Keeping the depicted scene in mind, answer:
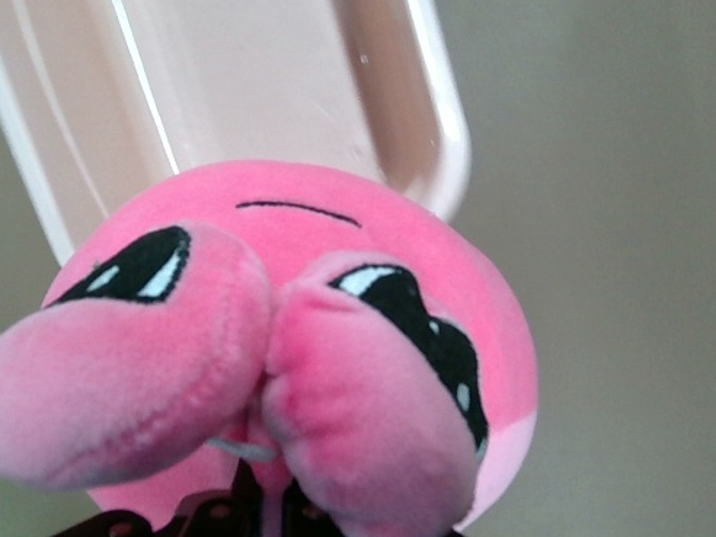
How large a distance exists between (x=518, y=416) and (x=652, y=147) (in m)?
0.347

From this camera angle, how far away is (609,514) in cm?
48.4

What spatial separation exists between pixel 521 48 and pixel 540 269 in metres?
0.166

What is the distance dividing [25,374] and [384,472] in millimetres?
61

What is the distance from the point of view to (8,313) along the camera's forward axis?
1.515 ft

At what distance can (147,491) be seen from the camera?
13.8 cm

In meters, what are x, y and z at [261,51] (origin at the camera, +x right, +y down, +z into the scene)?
(-0.073, -0.164, 0.419)

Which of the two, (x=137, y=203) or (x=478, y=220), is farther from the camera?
(x=478, y=220)

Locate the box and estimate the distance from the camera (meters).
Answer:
(421, 106), 0.307 meters

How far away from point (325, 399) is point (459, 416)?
0.025 metres

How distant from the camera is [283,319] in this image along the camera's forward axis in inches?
4.16

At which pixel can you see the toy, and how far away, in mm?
[291, 338], 103 mm

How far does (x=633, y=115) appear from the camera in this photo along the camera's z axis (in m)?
0.425

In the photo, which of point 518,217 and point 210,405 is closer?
point 210,405

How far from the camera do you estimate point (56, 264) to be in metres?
0.453

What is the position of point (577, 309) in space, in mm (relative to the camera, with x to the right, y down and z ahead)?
(171, 32, 452)

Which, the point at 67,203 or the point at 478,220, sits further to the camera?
the point at 478,220

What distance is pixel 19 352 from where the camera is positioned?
0.091 meters

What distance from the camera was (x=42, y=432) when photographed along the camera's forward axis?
0.278 ft
